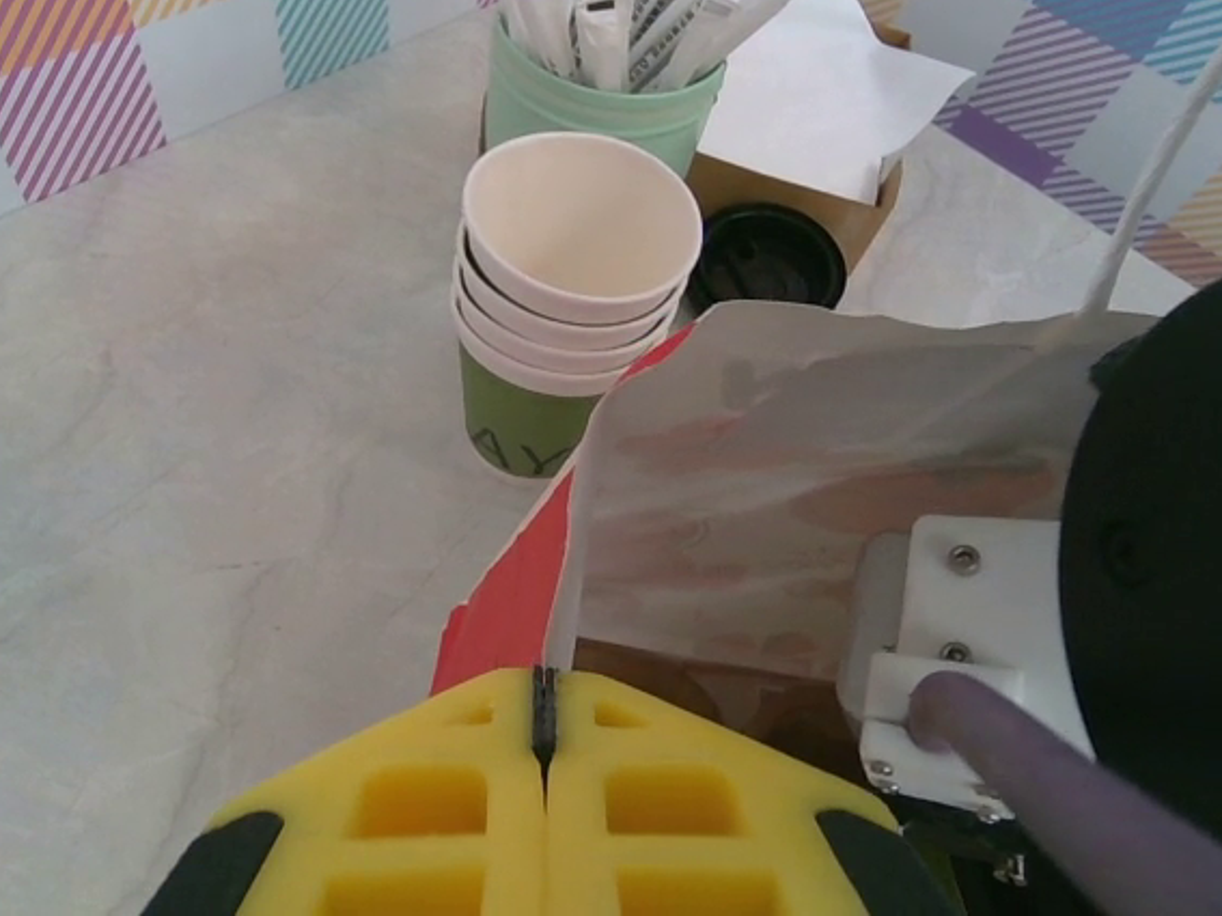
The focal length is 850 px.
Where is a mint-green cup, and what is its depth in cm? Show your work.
Position in the image: (526, 98)
Endpoints: (490, 81), (703, 126)
Apparent span = √((703 - 490)² + (126 - 81)²) = 218 px
Real span ≈ 9.9 cm
Distance from the camera = focal length × real span / apparent span = 850 × 9.9 / 218 = 38.6 cm
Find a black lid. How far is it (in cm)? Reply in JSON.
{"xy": [766, 253], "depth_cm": 50.4}
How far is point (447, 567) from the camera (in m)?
0.389
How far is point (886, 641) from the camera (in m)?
0.158
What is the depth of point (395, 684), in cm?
35.7
